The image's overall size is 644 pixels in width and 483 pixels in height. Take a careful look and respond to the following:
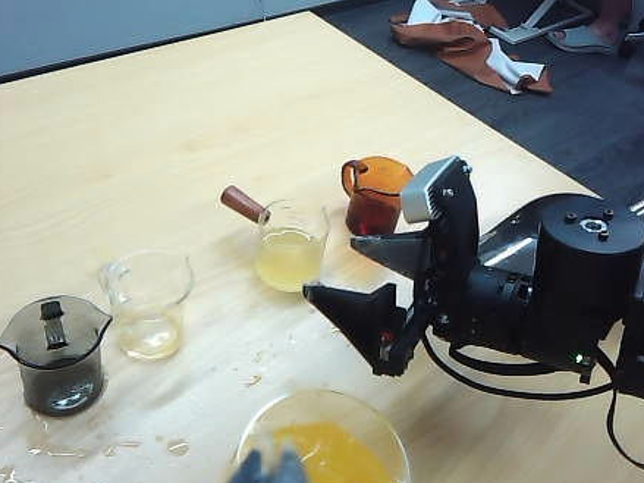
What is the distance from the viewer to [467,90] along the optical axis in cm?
256.8

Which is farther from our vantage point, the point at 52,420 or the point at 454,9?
the point at 454,9

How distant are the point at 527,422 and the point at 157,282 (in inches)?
12.40

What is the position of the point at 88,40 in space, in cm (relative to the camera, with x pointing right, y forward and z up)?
(-74.6, 212.4, 64.4)

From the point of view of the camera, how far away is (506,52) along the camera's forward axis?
113.57 inches

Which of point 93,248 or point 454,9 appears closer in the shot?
point 93,248

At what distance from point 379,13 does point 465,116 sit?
2335 millimetres

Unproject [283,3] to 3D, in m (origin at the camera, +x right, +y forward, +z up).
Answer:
(-0.152, 2.624, 0.949)

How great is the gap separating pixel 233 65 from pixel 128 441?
0.522m

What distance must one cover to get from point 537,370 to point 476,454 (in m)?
0.080

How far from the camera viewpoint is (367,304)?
17.66 inches

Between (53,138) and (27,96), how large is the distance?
0.275 feet

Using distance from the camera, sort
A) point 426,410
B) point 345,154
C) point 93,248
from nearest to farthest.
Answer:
1. point 426,410
2. point 93,248
3. point 345,154

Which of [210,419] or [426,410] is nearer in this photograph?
[210,419]

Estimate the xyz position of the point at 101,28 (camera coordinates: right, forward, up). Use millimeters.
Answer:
(-707, 2132, 685)

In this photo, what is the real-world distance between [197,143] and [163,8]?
5.683ft

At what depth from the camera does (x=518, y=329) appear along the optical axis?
0.434m

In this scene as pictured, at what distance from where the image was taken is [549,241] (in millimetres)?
390

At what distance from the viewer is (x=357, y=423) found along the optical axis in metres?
0.284

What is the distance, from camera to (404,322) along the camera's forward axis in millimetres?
440

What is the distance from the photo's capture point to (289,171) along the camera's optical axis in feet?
2.288

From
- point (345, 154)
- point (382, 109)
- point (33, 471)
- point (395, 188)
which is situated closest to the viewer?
point (33, 471)

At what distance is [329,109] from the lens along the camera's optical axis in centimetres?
79.8
